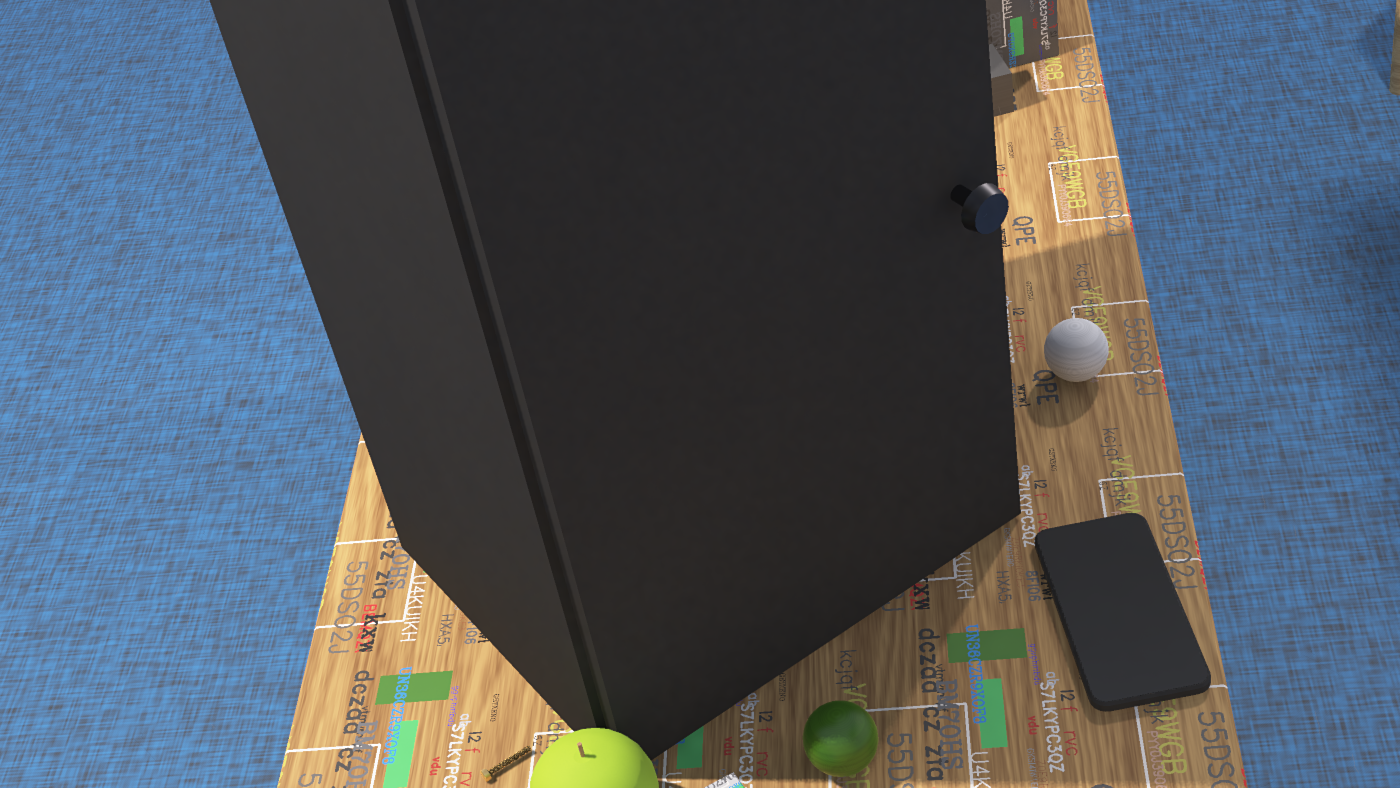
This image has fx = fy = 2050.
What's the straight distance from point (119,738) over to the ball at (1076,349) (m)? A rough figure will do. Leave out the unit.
1.4
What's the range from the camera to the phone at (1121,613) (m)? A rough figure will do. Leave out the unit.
1.2
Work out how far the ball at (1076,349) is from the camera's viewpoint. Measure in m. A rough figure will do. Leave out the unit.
1.4
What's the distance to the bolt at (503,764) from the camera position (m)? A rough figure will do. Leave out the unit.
1.2
